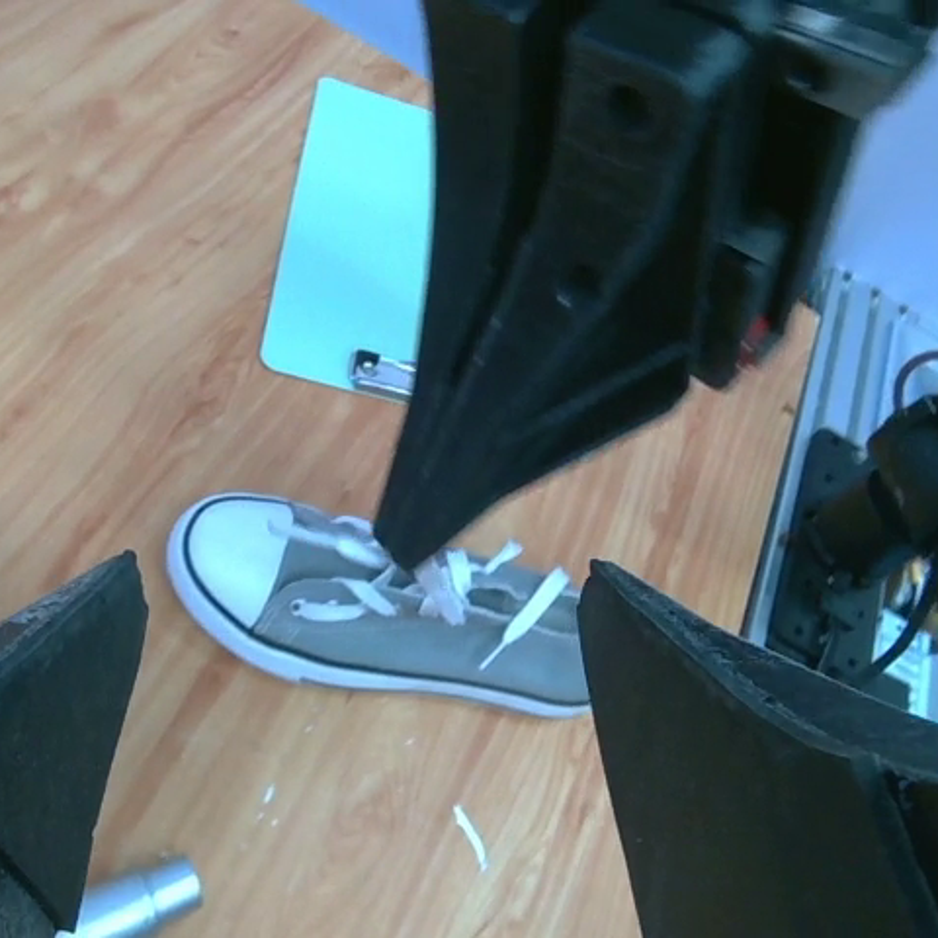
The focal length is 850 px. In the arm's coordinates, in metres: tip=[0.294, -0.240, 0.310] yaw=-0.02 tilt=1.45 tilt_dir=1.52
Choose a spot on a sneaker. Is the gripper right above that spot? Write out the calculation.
Sneaker: pixel (294, 591)
Spot straight below the gripper: (208, 840)
Error right in the picture ≈ 0.027 m
Error up in the picture ≈ 0.112 m
Picture right, in the arm's axes = (cos(yaw), sin(yaw)) = (cos(-0.02), sin(-0.02)) = (1.000, -0.020)
Picture up, in the arm's axes = (-sin(yaw), cos(yaw)) = (0.020, 1.000)
Move = error right × picture right + error up × picture up = 0.027 × (1.000, -0.020) + 0.112 × (0.020, 1.000) = (0.029, 0.111) m
Target = tip + move = (0.294, -0.240) + (0.029, 0.111) = (0.323, -0.129) m
Length of the move = √(0.029² + 0.111²) = 0.115 m
Lined up (within 0.02 m)? 0.115 ≥ 0.02, so no
